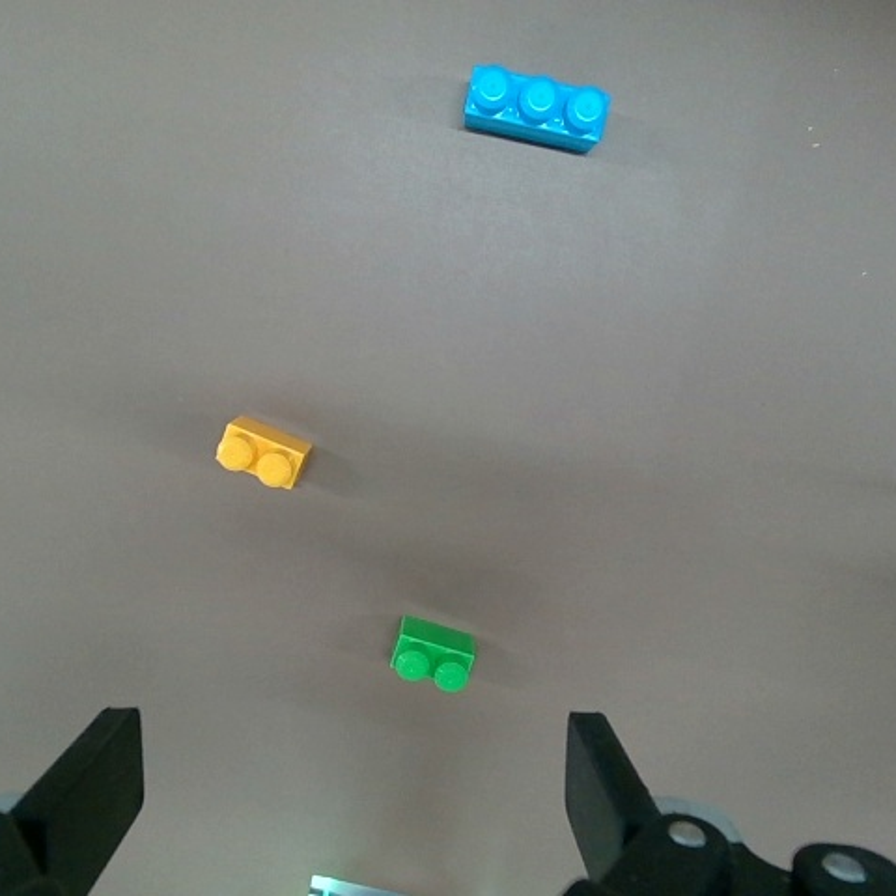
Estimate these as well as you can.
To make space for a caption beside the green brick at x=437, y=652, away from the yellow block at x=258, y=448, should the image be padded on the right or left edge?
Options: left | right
right
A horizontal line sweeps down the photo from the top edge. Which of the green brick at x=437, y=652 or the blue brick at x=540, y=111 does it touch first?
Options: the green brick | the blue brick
the blue brick
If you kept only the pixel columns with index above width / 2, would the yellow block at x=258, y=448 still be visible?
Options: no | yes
no
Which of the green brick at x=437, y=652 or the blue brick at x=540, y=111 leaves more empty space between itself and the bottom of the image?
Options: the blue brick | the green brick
the blue brick
